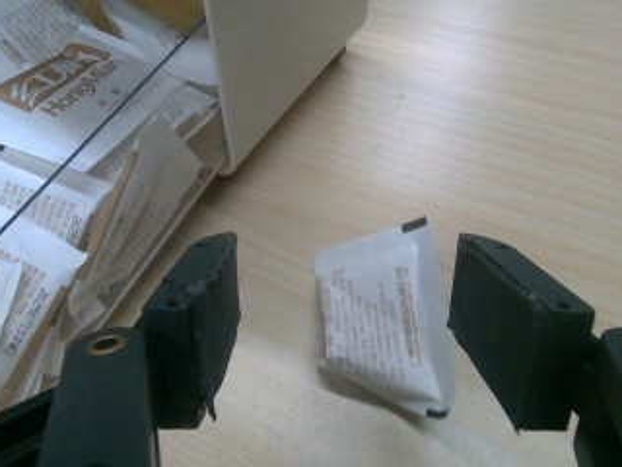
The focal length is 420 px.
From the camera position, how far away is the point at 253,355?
0.150 meters

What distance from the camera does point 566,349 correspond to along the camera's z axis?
0.070 m

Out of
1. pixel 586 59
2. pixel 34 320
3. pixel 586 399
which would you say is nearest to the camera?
pixel 586 399

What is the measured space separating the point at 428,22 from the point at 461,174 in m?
0.160

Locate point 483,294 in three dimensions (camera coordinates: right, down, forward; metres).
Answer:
(0.036, 0.013, 0.088)

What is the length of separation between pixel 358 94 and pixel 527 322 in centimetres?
20.3

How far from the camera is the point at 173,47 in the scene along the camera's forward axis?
16.6 cm

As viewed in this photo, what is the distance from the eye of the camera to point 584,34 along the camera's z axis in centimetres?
30.6

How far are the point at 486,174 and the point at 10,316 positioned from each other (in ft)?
0.671

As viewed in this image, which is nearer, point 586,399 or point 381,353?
point 586,399

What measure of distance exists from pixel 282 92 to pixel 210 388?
0.150 m

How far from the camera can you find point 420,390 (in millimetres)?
132

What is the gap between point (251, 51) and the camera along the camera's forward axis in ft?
0.516

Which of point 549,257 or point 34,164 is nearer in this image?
point 34,164

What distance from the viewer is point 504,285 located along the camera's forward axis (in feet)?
0.263

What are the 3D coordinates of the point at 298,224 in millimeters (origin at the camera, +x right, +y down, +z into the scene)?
(-6, -4, 188)

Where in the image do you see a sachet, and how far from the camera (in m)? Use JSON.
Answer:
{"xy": [387, 312], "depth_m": 0.147}

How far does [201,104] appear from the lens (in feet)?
0.508
